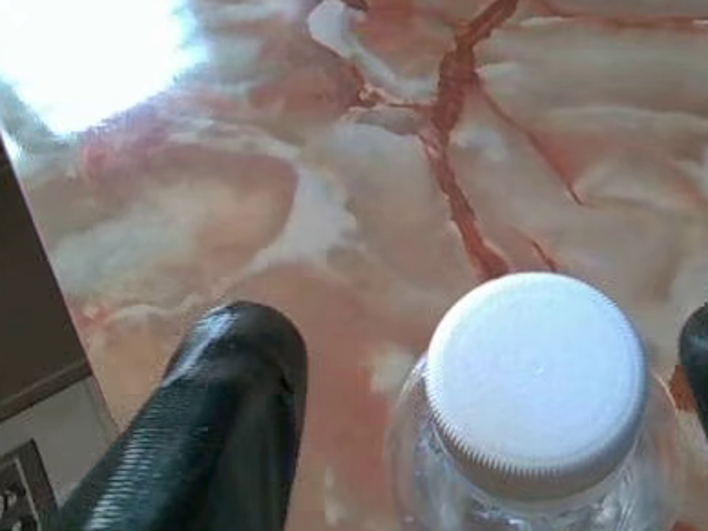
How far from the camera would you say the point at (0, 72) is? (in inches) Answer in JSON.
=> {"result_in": 13.5}
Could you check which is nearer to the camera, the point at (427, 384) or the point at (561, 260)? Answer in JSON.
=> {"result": "point at (427, 384)"}
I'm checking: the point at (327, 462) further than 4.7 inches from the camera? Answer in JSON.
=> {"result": true}
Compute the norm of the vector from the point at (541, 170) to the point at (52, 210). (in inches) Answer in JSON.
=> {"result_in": 7.1}
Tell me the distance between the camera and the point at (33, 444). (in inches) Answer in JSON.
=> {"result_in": 42.5}
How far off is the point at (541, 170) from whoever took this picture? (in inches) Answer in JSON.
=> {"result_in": 10.4}
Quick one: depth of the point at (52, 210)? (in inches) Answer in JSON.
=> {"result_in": 11.6}
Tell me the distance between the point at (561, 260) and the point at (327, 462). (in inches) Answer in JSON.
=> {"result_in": 4.0}
